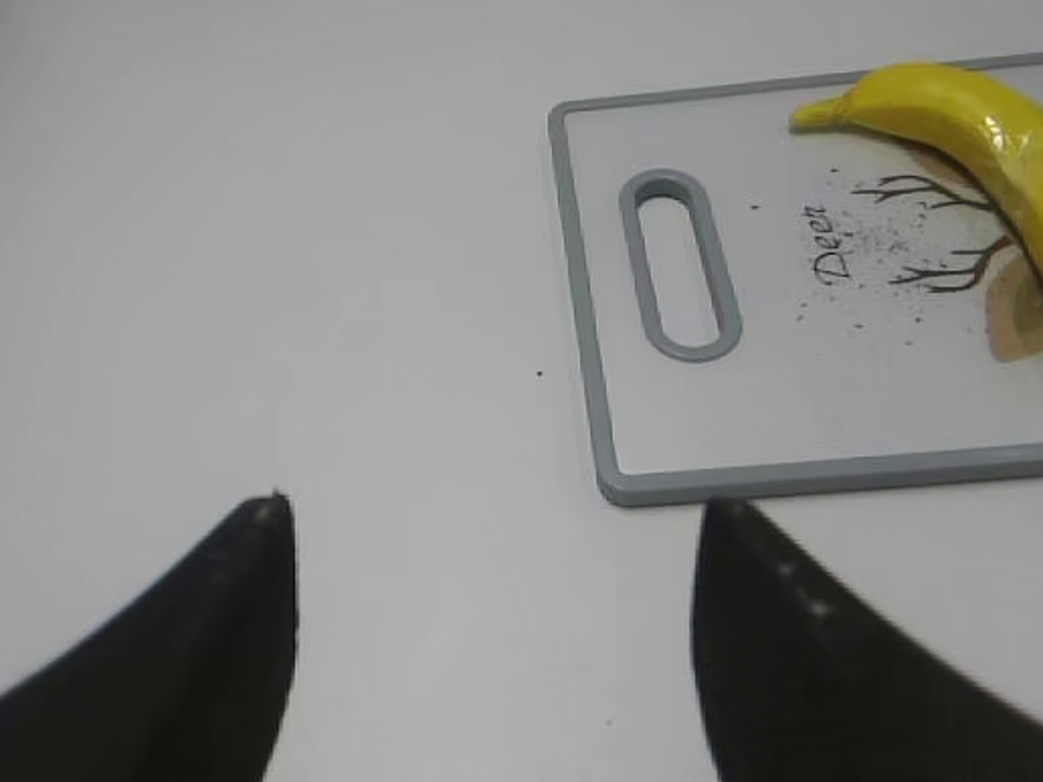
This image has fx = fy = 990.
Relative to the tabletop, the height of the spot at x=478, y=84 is 0.0 centimetres.
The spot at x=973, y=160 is 1.8 centimetres above the tabletop.
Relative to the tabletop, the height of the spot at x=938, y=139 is 1.7 centimetres.
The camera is 33.9 centimetres above the tabletop.
